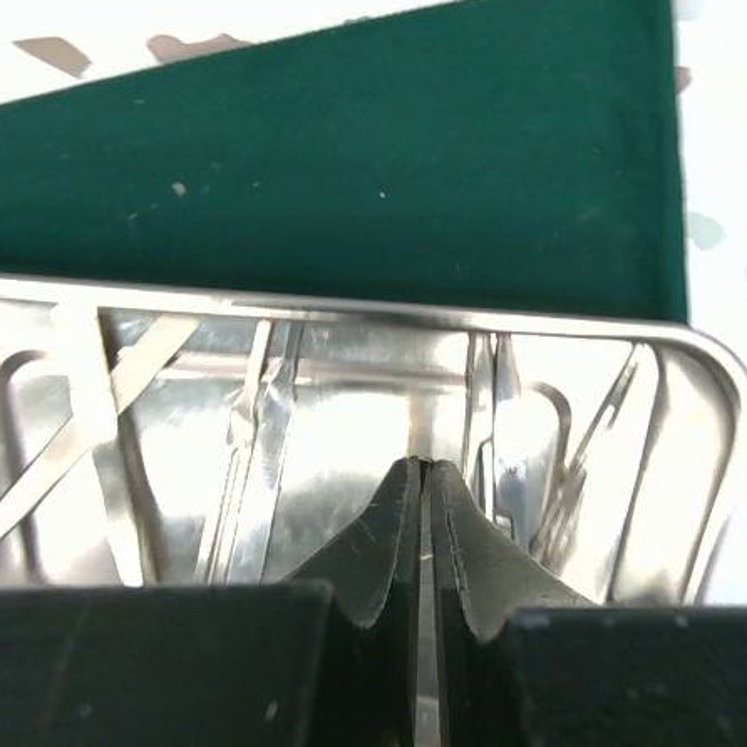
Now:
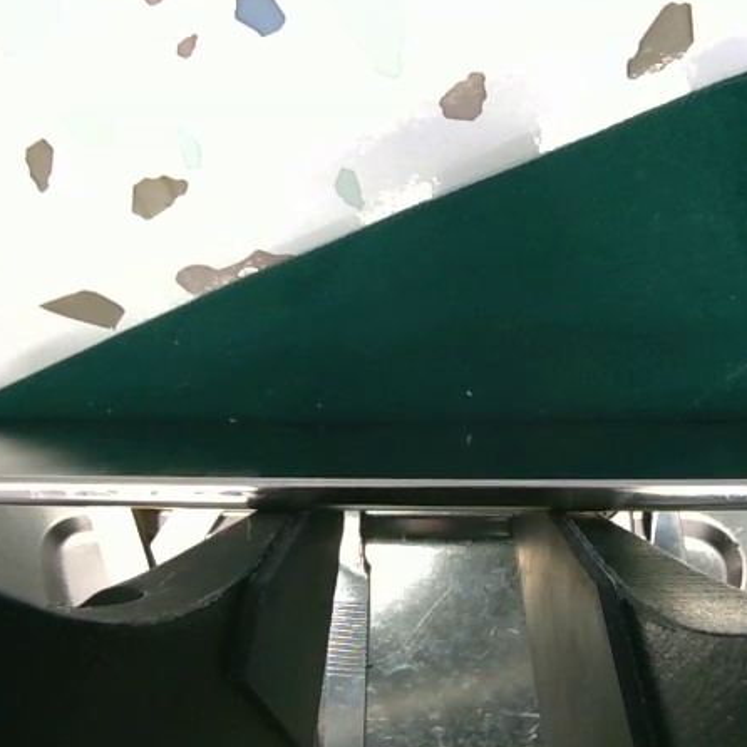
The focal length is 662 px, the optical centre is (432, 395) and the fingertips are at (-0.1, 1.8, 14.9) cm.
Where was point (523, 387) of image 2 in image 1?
[426, 196]
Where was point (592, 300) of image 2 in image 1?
[490, 129]
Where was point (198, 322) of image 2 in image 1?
[161, 86]
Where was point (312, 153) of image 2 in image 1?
out of view
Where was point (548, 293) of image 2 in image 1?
[458, 115]
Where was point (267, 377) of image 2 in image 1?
[213, 144]
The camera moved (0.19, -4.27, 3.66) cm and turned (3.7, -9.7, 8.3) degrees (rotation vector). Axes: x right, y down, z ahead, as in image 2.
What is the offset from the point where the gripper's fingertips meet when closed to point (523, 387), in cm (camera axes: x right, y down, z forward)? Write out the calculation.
Same point in image 1: (426, 196)
Lens distortion: small
Corrected for the turn = (426, 196) rotated by (-3.7, 9.7, -8.3) degrees = (512, 235)
Parallax in y = 235 - 387 = -152 px
Pixels from centre = 235 - 395 = -160 px
Depth = (focal length * move down - pixels from centre * move ahead) / parallax = (662 * (-4.27) - (-160) * 3.66) / (-152) = (-2826.74 - (-585.6)) / (-152) = -2241.14 / (-152) = 14.7 cm
Right of the camera = (x - centre x) * depth / focal length = (523 - 432) * 14.7 / 662 = 2.0 cm
Down from the camera = (y - centre y) * depth / focal length = (387 - 395) * 14.7 / 662 = -0.2 cm
Offset = (right, down, depth) - fingertips = (2.0, -0.2, 14.7) - (-0.1, 1.8, 14.9) = (2.1, -2.0, -0.2) cm
Between the fingers? maybe
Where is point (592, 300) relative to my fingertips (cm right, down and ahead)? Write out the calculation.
Same point in image 1: (490, 129)
Lens distortion: small
Corrected for the turn = (490, 129) rotated by (-3.7, 9.7, -8.3) degrees = (566, 158)
Parallax in y = 158 - 300 = -142 px
Pixels from centre = 158 - 395 = -237 px
Depth = (focal length * move down - pixels from centre * move ahead) / parallax = (662 * (-4.27) - (-237) * 3.66) / (-142) = (-2826.74 - (-867.42)) / (-142) = -1959.32 / (-142) = 13.8 cm
Right of the camera = (x - centre x) * depth / focal length = (592 - 432) * 13.8 / 662 = 3.3 cm
Down from the camera = (y - centre y) * depth / focal length = (300 - 395) * 13.8 / 662 = -2.0 cm
Offset = (right, down, depth) - fingertips = (3.3, -2.0, 13.8) - (-0.1, 1.8, 14.9) = (3.4, -3.8, -1.1) cm
Between the fingers? no
